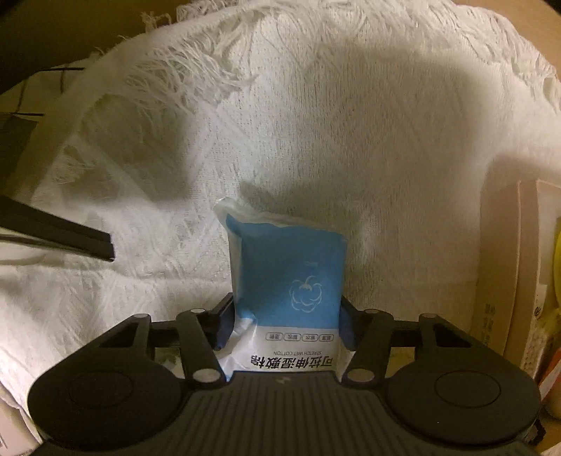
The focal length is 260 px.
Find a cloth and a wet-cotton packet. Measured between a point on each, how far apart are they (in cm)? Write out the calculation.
Cloth: at (369, 119), depth: about 12.5 cm
Wet-cotton packet: at (287, 263), depth: about 10.5 cm
Offset across the image: about 8.6 cm
Depth offset = 12.5 - 10.5 = 2.0 cm
Distance = sqrt(offset across the image^2 + depth offset^2) = sqrt(8.6^2 + 2.0^2) = 8.8 cm
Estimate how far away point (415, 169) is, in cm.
13.2
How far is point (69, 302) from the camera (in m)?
0.171
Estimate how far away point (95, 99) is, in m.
0.114
